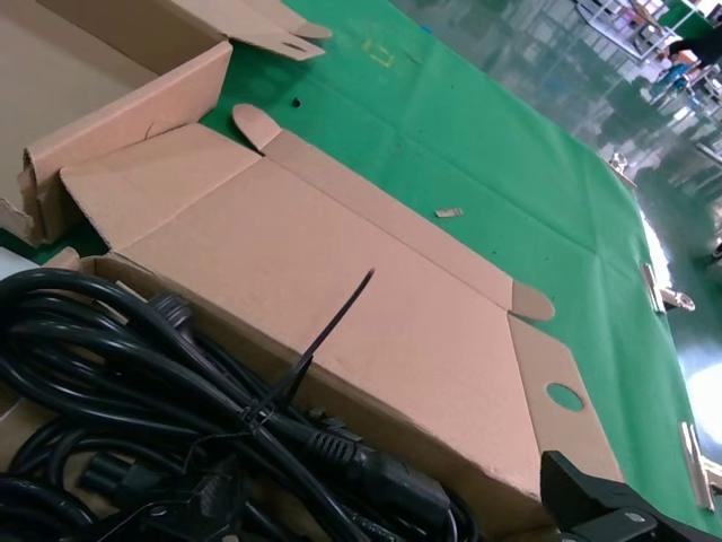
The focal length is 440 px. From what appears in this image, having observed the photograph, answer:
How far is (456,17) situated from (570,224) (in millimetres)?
3319

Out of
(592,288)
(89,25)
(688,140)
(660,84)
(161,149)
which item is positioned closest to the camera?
(161,149)

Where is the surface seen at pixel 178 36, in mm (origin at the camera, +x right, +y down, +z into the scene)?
(-129, -166, 306)

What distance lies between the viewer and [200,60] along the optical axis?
27.0 cm

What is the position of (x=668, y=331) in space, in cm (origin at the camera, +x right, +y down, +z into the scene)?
(34.2, 6.5, 49.1)

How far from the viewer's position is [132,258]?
0.593 feet

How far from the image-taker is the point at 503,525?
22.5 centimetres

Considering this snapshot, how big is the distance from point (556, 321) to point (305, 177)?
0.256 metres

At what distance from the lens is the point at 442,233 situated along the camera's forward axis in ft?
1.256

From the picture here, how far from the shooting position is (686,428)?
406 millimetres

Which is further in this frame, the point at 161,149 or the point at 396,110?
the point at 396,110

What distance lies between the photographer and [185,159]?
262mm

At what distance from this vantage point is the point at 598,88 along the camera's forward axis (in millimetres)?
4148

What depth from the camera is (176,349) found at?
6.51 inches

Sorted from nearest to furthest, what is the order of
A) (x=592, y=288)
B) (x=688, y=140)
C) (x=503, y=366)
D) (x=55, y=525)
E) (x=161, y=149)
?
(x=55, y=525)
(x=161, y=149)
(x=503, y=366)
(x=592, y=288)
(x=688, y=140)

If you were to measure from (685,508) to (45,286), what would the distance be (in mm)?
453

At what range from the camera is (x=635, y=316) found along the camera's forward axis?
1.552ft

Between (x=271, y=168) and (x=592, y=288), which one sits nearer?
(x=271, y=168)

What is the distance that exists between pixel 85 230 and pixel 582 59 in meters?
5.268

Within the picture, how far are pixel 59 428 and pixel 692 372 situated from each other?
276.6 cm

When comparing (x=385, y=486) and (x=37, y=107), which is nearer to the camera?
(x=385, y=486)

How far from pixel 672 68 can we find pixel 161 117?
686.9cm

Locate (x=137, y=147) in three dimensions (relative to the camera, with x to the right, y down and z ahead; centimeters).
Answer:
(-12.5, -7.0, 24.2)
